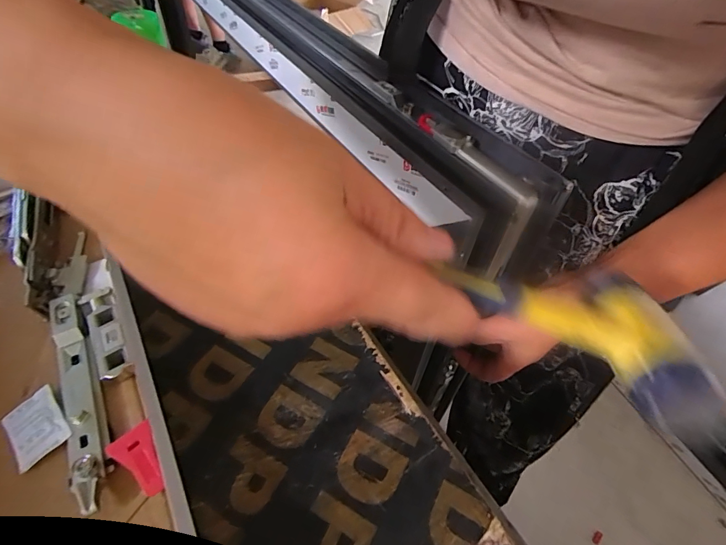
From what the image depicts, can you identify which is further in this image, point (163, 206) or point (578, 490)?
point (578, 490)

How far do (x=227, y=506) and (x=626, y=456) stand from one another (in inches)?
46.27

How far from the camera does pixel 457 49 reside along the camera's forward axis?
28.7 centimetres

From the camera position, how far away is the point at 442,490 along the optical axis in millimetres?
201

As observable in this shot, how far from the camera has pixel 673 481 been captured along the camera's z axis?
3.223 feet

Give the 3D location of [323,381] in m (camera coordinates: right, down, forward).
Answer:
(-0.024, 0.066, 0.238)

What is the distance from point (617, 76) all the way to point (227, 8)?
0.52 meters

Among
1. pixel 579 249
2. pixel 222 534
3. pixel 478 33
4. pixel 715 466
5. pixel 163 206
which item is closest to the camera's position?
pixel 163 206

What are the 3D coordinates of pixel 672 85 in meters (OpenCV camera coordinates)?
(0.187, -0.113, 0.235)

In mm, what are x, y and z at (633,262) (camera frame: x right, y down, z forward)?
(197, -7, 283)

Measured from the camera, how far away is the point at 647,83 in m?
0.23

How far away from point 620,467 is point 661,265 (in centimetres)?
100.5

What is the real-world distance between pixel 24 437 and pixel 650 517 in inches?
48.87

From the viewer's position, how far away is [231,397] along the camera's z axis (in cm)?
22.9

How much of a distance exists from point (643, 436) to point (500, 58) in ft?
3.83

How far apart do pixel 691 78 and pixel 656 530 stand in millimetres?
1113

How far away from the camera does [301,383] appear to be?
237mm

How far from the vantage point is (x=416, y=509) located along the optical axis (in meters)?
0.20

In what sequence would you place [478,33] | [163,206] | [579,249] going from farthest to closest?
[579,249]
[478,33]
[163,206]

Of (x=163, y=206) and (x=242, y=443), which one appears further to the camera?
(x=242, y=443)

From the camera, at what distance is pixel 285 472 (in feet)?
0.67

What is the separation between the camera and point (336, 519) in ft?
0.62
